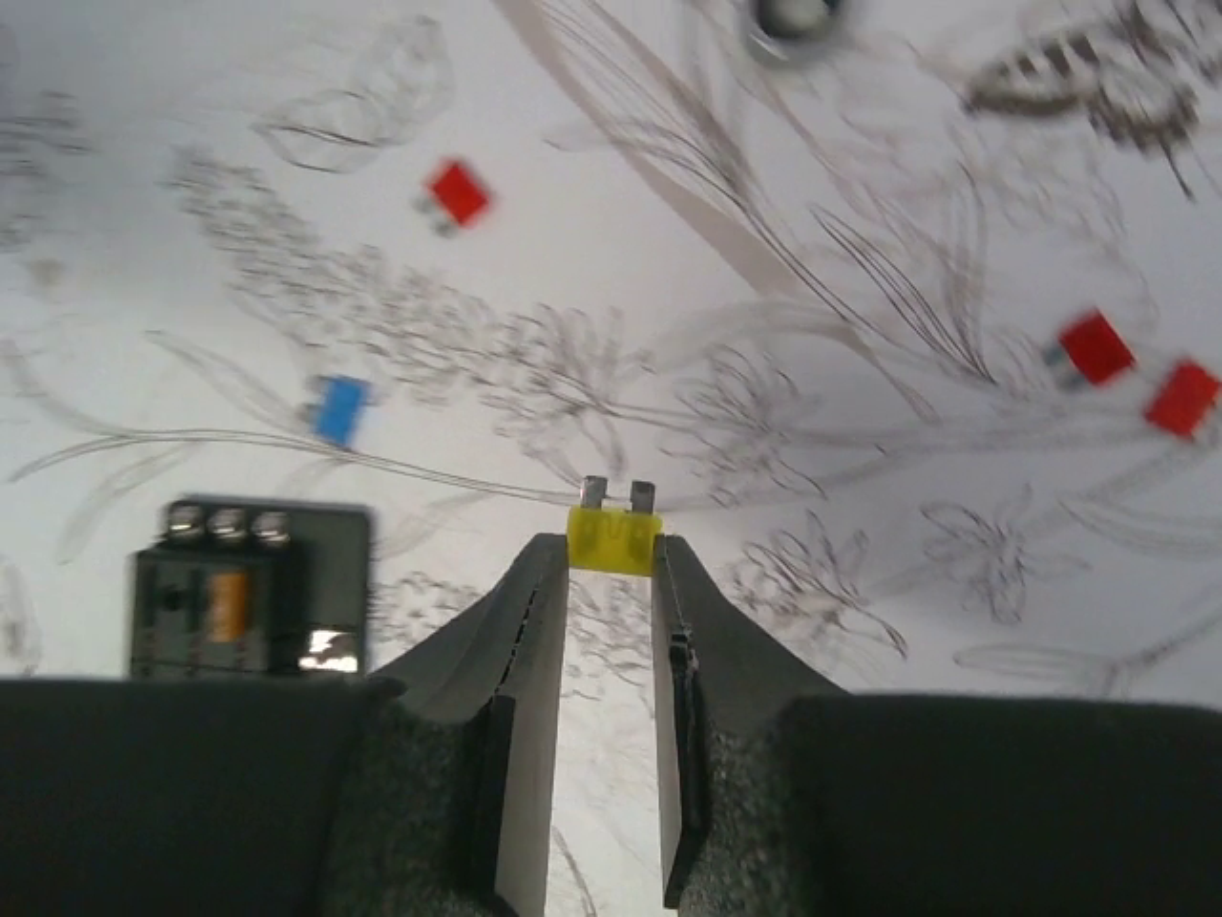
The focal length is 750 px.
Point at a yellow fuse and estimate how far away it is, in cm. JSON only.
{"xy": [608, 539], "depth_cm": 14.8}
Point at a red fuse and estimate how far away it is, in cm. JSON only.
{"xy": [455, 195], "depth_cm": 23.0}
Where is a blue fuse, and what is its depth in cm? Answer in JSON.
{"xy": [346, 392], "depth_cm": 23.5}
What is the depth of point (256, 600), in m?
0.219
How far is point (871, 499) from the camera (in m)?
0.215
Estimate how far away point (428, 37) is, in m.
0.234
